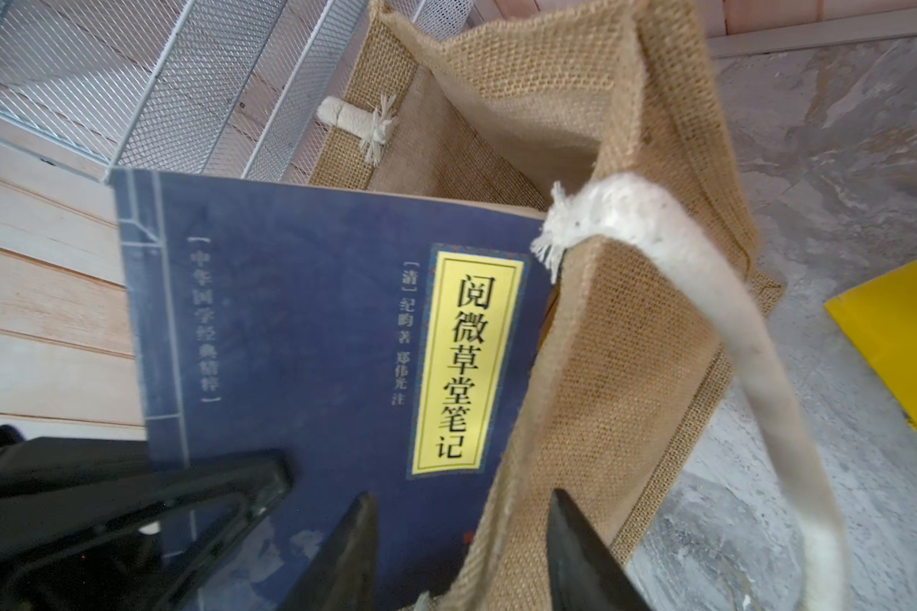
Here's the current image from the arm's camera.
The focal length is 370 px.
Could you work out the full three-part move from my fingertips to the navy book near column 301, row 319?
The navy book near column 301, row 319 is 5.2 cm left, 3.3 cm up and 3.6 cm forward.
